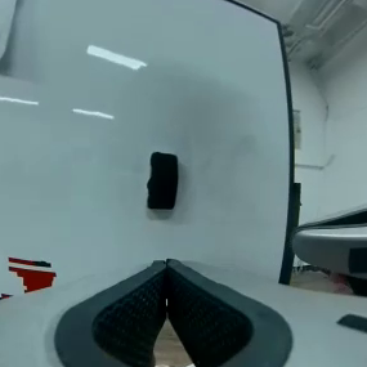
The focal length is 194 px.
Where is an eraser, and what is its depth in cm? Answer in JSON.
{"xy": [162, 181], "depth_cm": 37.6}
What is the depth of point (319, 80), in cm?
227.5
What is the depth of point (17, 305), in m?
0.054
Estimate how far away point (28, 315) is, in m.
0.050
